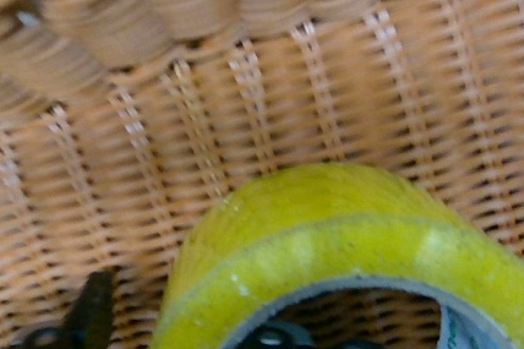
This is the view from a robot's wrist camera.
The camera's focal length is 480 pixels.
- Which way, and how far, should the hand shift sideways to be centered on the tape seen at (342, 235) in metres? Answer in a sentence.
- I need to move sideways to line up with the tape seen at (342, 235), and the move is 0.040 meters to the right.
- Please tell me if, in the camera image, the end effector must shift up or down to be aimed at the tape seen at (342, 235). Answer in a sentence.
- Pointing the TCP at the tape seen at (342, 235) means moving it in the image up.
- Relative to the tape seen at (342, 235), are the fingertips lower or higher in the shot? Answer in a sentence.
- In the shot, the fingertips appear lower than the tape seen at (342, 235).
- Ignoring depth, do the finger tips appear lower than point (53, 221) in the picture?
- Yes.
